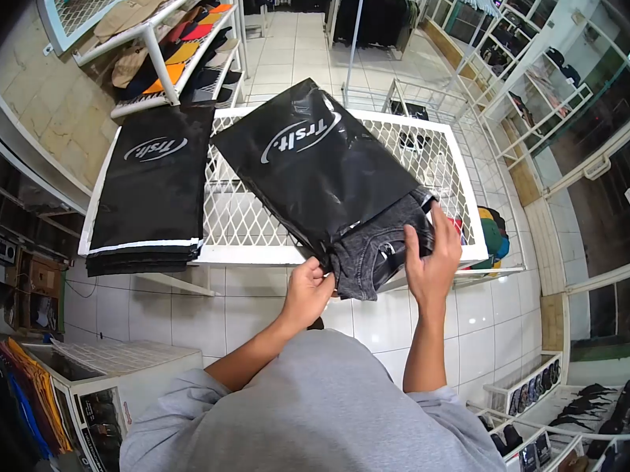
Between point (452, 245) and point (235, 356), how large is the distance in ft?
1.280

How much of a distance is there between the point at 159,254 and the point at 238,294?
43.11 inches

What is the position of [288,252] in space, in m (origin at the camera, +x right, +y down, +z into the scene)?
(-0.047, 0.029, 0.429)

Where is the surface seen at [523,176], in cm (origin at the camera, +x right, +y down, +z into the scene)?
(211.5, -60.3, 172.7)

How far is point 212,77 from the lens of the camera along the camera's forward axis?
0.930 m

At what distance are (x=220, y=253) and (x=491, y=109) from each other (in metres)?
2.938

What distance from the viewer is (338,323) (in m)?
1.440

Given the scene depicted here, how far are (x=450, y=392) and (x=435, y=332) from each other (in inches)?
5.39

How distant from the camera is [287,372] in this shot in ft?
0.954

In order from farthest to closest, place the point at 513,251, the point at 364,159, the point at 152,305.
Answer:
the point at 513,251 > the point at 152,305 > the point at 364,159

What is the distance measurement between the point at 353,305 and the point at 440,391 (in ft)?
3.792

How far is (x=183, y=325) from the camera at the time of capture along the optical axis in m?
1.319

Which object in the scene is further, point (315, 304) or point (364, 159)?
point (364, 159)

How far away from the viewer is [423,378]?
33.2cm

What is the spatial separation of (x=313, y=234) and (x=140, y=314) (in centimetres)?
161.7

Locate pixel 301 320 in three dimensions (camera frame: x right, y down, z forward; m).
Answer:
(-0.020, 0.124, 0.343)

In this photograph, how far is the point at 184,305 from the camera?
1.371 m

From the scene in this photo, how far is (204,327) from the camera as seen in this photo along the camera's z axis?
1.344 metres

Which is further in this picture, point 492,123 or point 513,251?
point 492,123

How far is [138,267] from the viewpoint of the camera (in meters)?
0.369

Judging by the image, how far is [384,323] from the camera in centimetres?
151.0

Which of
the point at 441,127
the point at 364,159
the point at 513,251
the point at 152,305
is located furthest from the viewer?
the point at 513,251

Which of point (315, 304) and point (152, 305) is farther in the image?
point (152, 305)
